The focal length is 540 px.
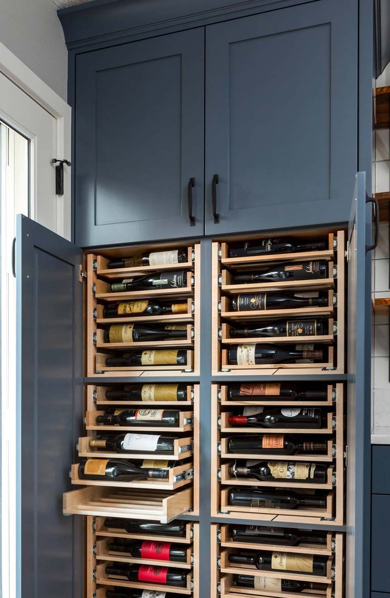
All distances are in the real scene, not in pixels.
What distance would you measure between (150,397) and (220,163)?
0.94 meters

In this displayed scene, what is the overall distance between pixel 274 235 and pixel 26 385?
40.6 inches

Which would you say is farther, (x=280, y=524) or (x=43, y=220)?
(x=43, y=220)

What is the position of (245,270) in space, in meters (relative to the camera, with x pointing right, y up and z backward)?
(0.20, 0.11, -2.14)

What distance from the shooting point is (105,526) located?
213 centimetres

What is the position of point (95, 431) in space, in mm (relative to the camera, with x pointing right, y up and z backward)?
(-412, -548, -2199)

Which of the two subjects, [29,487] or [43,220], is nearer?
[29,487]

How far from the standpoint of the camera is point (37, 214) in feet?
6.96

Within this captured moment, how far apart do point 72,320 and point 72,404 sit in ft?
1.08

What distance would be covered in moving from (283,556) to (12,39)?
210cm

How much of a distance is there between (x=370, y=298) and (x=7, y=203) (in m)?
1.33

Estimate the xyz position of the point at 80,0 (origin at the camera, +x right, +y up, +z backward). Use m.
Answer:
(-0.46, 1.20, -2.35)

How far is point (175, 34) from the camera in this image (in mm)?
2198

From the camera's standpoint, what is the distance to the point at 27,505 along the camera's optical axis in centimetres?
172

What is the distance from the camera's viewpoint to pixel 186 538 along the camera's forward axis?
6.45ft

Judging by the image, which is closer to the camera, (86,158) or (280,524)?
(280,524)

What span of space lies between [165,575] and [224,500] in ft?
1.29

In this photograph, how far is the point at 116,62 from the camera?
228 cm

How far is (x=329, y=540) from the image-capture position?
178 centimetres

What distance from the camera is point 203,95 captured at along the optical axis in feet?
6.97

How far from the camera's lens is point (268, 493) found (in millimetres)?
1936
